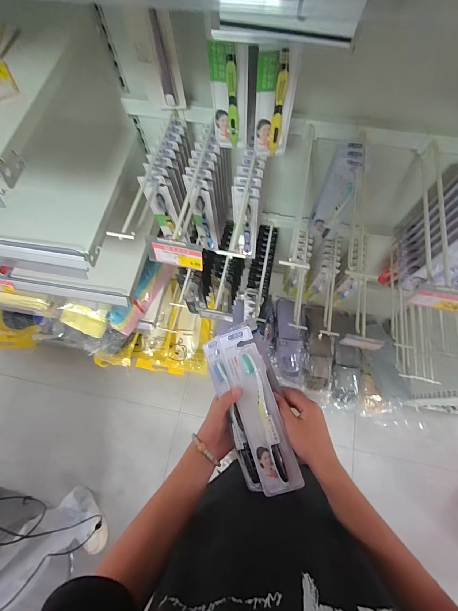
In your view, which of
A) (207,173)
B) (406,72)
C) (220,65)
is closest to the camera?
(220,65)

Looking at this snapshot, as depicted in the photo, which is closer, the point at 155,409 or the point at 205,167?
the point at 205,167

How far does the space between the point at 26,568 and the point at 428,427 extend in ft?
4.923

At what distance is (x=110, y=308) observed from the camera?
0.784 metres

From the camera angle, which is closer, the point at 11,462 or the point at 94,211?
the point at 94,211

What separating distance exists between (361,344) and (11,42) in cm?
76.5

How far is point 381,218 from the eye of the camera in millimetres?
697

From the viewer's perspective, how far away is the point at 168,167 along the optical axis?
501 mm

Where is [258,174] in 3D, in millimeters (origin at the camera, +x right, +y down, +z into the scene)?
(49, -217, 477)

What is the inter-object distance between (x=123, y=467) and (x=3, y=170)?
1.275 metres

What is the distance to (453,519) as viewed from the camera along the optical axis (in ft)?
4.107

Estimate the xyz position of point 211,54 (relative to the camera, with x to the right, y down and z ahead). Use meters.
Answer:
(-0.019, -0.271, 0.312)

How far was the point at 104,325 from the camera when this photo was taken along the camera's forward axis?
808 mm

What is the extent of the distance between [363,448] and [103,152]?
1482mm

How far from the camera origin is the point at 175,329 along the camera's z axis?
125.8 centimetres

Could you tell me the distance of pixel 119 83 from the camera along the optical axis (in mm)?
517

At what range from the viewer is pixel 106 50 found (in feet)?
1.531

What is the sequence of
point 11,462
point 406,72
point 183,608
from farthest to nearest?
point 11,462 > point 406,72 > point 183,608

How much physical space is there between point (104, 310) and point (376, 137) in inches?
28.17

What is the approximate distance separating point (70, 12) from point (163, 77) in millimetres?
142

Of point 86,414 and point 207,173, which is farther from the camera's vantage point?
point 86,414

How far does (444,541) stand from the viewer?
1.231 m

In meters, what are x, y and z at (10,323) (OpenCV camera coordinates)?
(-0.941, 0.079, 1.243)
